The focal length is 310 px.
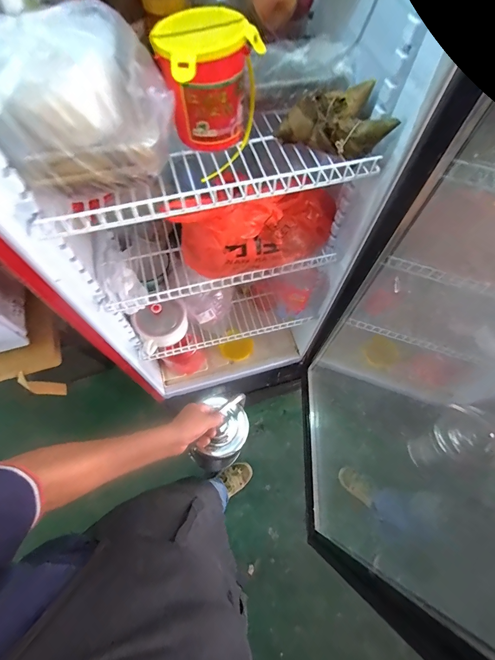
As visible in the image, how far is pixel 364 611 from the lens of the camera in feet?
4.33

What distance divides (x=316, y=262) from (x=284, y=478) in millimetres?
1114

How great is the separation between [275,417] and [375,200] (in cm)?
120.7

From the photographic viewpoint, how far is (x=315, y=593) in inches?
47.15

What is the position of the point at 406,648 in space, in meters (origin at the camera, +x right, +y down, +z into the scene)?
(0.627, 1.258, 1.215)

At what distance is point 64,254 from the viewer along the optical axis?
493 mm

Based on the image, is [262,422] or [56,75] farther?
[262,422]

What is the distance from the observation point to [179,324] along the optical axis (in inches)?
31.77

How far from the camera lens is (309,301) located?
2.943 feet

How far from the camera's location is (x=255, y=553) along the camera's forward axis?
130.5 cm

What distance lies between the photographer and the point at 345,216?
0.61 metres

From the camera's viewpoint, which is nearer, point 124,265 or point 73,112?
point 73,112

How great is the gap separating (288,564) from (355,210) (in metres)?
1.37

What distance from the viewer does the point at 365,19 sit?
439 millimetres

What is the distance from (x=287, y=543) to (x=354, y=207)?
134.0 cm

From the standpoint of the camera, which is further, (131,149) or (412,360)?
(412,360)

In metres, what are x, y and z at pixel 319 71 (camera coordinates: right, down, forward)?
(0.118, -0.421, 0.500)

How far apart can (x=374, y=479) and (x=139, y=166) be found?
1569 mm

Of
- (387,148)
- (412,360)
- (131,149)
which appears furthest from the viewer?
(412,360)

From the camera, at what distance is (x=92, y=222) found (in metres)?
0.41

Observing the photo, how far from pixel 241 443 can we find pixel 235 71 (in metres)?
0.69

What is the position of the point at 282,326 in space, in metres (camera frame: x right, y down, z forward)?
(0.099, -0.009, 0.882)

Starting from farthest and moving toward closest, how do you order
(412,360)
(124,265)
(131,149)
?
(412,360) > (124,265) > (131,149)
